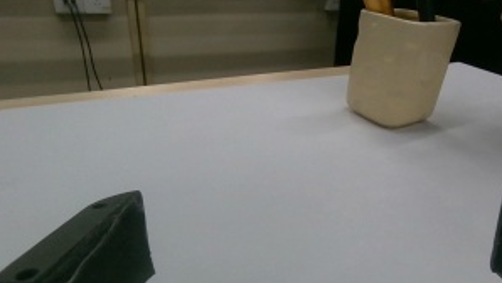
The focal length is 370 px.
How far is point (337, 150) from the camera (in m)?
0.34
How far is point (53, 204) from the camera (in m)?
0.24
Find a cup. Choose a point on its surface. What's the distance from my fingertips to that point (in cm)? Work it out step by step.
Where the fingertips would meet: pixel (314, 205), depth ≈ 11.4 cm
Cup: pixel (403, 44), depth ≈ 34.6 cm
Ahead = object depth − fingertip depth = 34.6 − 11.4 = 23.2 cm
Right of the fingertips ≈ 10.4 cm
Down from the fingertips ≈ -13.7 cm
Straight-line distance = √(ahead² + right² + down²) = √(23.2² + 10.4² + (-13.7)²) = 28.9 cm
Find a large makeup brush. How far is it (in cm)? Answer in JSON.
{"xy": [378, 0], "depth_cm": 36.3}
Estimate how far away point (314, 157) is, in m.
0.33
